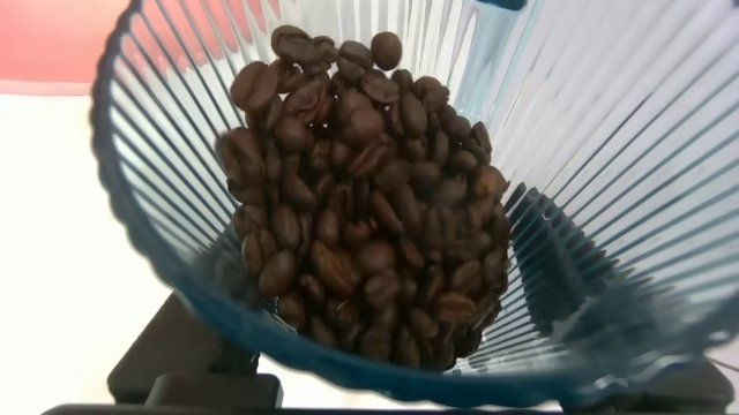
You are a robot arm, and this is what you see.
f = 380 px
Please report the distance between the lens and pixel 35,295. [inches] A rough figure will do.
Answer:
6 in.
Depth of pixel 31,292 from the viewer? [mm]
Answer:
152 mm.
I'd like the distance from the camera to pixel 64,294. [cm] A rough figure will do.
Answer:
16 cm.
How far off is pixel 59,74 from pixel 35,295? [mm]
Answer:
90 mm.
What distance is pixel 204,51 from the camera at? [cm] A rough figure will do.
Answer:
12 cm.
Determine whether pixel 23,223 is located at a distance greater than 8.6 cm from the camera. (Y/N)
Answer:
Y.
